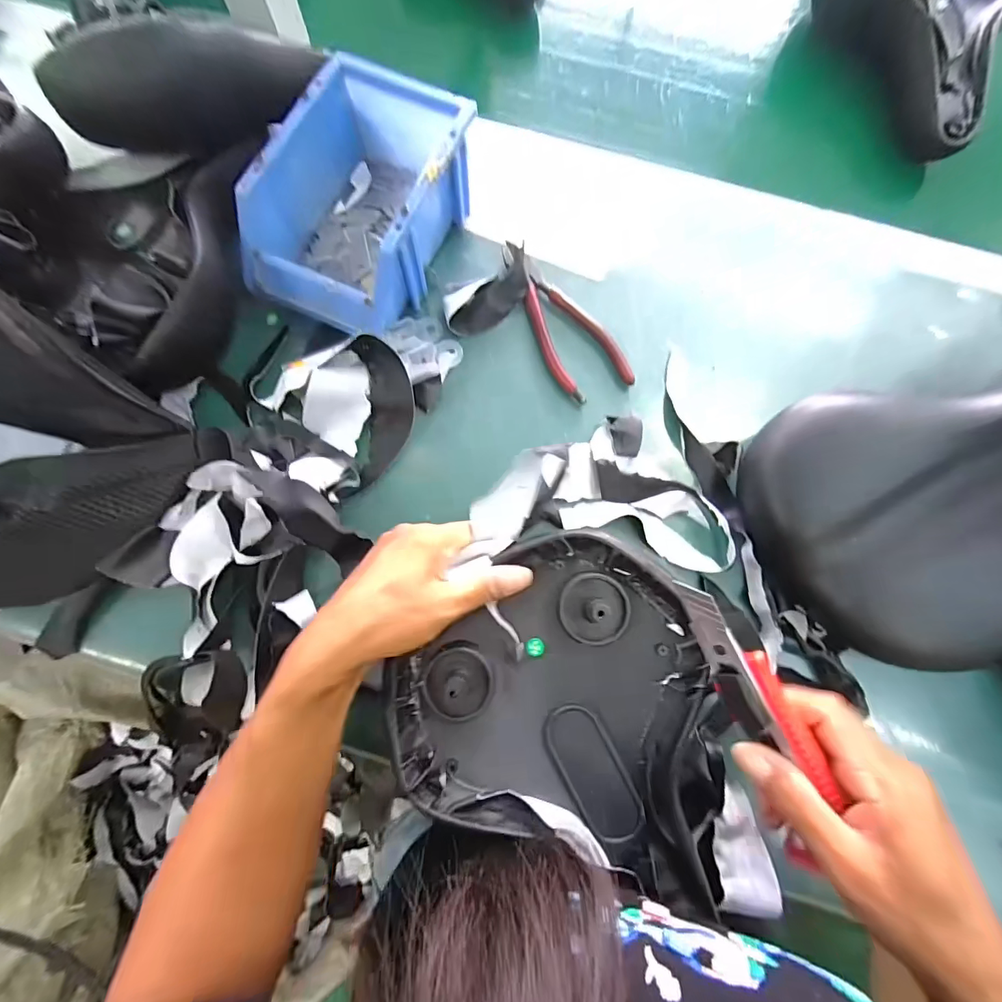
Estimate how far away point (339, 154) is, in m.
0.310
